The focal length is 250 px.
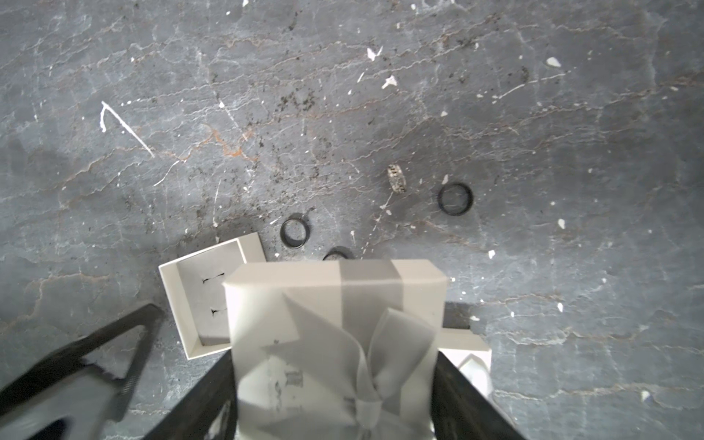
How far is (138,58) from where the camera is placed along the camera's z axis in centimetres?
21.5

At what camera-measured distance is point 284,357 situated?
7.8cm

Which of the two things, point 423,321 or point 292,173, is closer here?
point 423,321

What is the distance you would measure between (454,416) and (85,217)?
320 mm

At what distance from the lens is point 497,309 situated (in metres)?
0.185

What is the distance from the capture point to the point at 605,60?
6.58 inches

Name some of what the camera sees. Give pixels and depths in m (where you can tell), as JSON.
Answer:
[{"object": "bow-topped lid", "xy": [335, 323], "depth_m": 0.076}, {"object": "silver studded ring", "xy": [395, 179]}]

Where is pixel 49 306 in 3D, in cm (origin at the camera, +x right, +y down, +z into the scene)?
(-28.6, 7.9, 24.2)

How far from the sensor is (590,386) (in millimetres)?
178

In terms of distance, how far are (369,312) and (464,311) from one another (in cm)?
14.7

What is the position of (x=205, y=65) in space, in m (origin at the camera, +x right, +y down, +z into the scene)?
(-0.112, -0.121, 0.207)

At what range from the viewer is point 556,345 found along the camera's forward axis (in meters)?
0.180

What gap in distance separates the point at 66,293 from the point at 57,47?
0.708ft

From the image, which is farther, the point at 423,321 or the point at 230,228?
the point at 230,228

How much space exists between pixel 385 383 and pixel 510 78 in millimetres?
204

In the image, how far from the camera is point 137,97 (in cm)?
21.7

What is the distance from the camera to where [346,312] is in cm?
7.5

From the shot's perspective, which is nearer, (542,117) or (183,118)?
(542,117)
